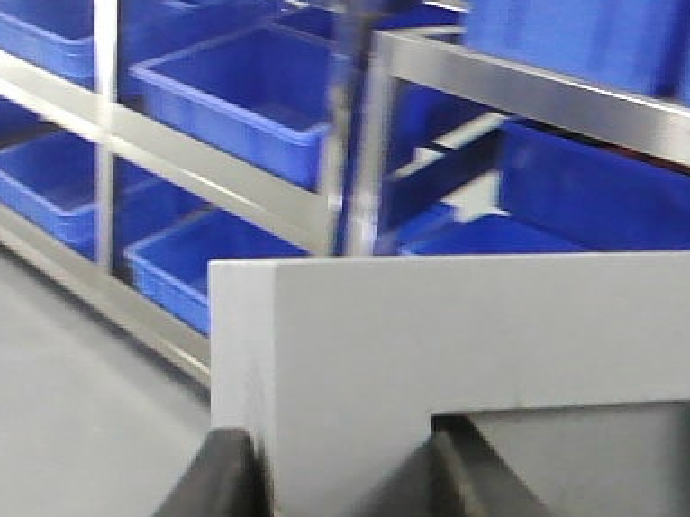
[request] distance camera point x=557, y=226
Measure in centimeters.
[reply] 160.3 cm
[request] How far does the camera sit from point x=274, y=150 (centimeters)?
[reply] 155.9 cm
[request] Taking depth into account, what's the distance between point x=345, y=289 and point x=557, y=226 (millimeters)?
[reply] 1538 mm
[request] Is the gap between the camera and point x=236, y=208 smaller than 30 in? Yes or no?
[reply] no
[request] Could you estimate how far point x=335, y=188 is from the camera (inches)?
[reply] 57.0 in
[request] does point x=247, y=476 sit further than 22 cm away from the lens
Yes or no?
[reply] no
